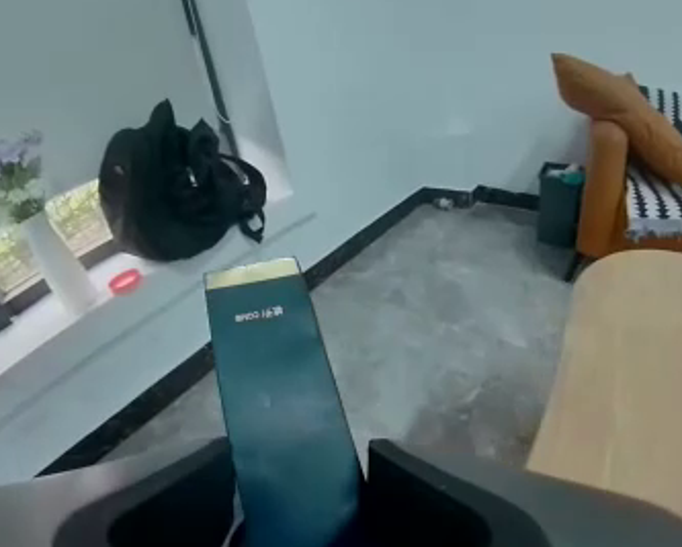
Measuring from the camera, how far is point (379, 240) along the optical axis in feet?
4.713

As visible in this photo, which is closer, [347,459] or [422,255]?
[347,459]

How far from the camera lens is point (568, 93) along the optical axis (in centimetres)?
78.3

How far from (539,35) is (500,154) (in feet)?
1.904

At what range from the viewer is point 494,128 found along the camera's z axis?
4.601 feet

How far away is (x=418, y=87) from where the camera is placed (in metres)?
1.473

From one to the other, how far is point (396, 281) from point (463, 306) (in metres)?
0.265

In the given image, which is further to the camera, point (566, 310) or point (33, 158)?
point (566, 310)

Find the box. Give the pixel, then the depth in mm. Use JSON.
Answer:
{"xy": [291, 453], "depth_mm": 93}

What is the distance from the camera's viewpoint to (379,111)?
4.070 ft

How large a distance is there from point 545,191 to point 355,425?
113.2cm

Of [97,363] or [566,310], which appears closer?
[97,363]

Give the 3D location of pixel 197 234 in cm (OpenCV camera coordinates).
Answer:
(-33.9, -9.5, 68.5)

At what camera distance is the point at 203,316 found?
0.822 meters

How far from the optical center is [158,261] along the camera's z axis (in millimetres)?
681

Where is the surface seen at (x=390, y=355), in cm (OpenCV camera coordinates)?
(14.0, 22.9, 85.2)

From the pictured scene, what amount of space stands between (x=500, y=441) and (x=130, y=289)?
0.902 meters

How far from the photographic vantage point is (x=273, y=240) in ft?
3.153
